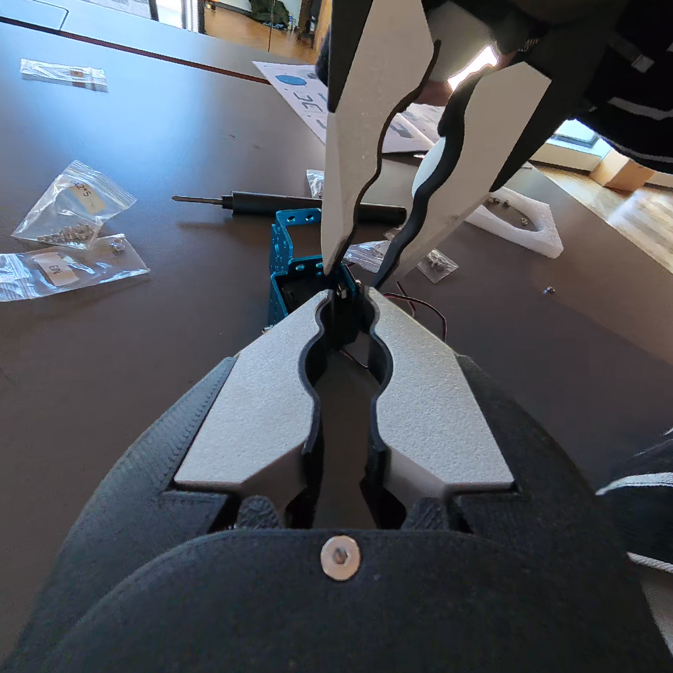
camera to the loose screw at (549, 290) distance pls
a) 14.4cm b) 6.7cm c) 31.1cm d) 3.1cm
c

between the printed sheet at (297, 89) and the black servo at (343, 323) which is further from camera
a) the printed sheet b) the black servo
a

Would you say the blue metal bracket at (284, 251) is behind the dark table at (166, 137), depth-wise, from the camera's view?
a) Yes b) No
b

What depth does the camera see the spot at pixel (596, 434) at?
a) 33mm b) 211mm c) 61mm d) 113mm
b

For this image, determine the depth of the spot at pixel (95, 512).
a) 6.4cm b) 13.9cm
a

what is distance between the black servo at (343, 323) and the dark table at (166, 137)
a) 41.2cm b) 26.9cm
b

